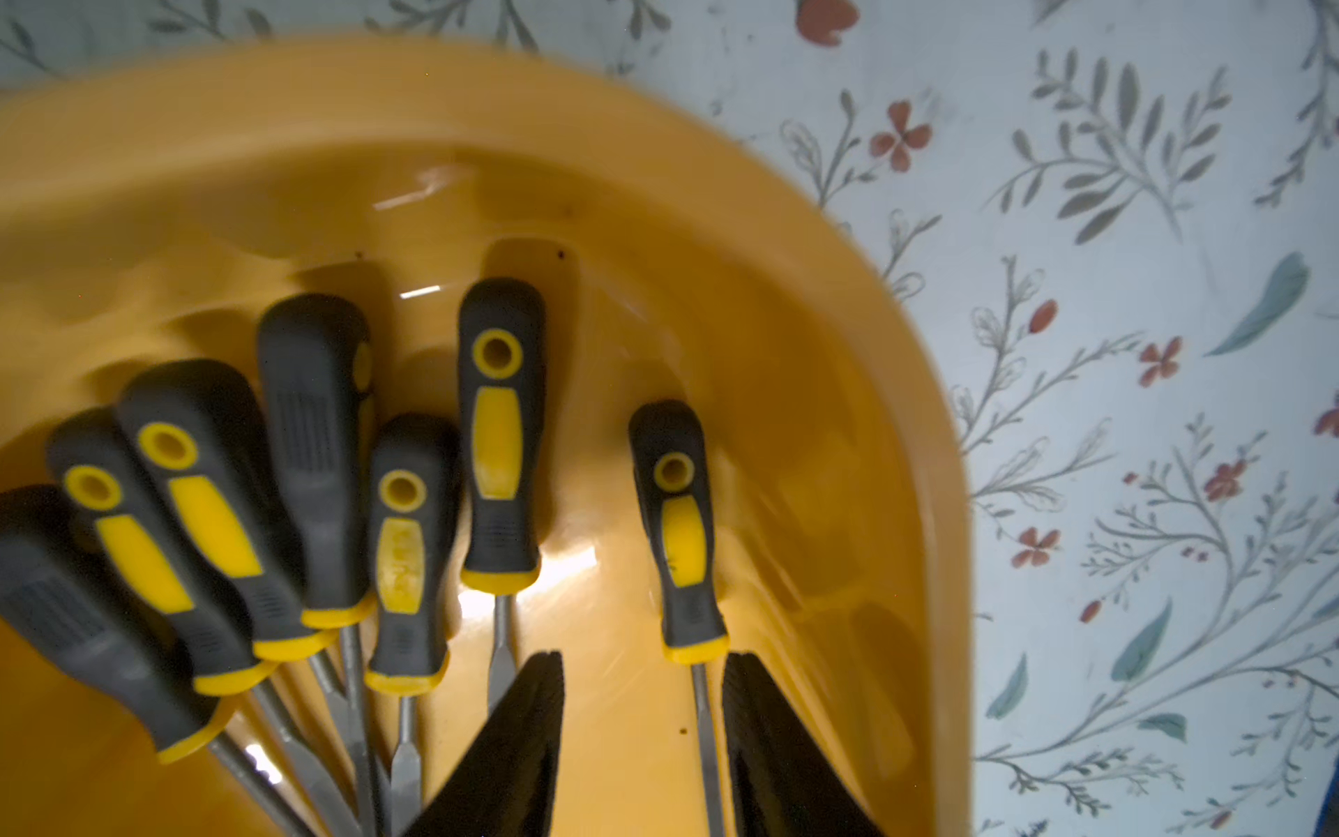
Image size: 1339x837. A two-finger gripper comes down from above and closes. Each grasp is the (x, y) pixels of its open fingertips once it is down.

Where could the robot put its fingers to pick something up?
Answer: [[603, 543], [750, 508]]

